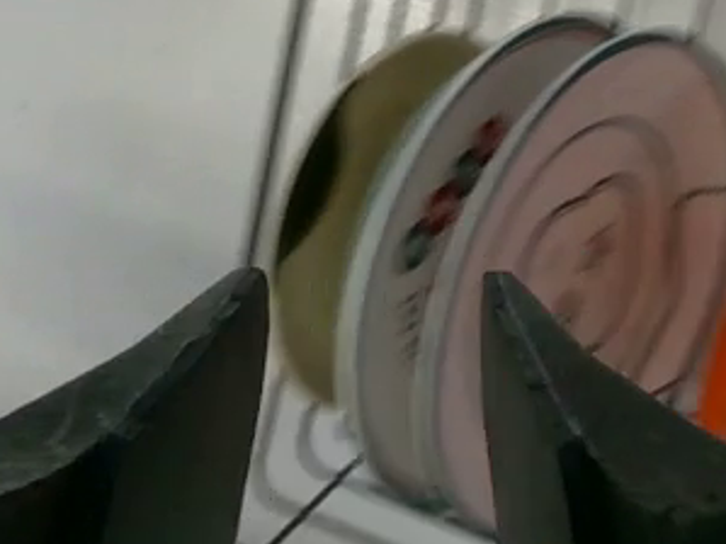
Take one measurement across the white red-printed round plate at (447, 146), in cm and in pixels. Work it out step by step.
True span ≈ 13.6 cm
Edges: (362, 442), (526, 27)
Span in the image = √((526 − 362)² + (442 − 27)²) = 446 px
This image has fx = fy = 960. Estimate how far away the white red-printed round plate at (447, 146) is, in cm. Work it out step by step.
Distance from the camera = focal length × true span ÷ span in the image = 960 × 13.6 ÷ 446 = 29.3 cm
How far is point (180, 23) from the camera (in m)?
0.48
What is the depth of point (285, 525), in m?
0.48
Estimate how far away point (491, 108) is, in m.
0.29
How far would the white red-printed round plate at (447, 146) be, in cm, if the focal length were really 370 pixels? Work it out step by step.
Distance from the camera = focal length × true span ÷ span in the image = 370 × 13.6 ÷ 446 = 11.3 cm
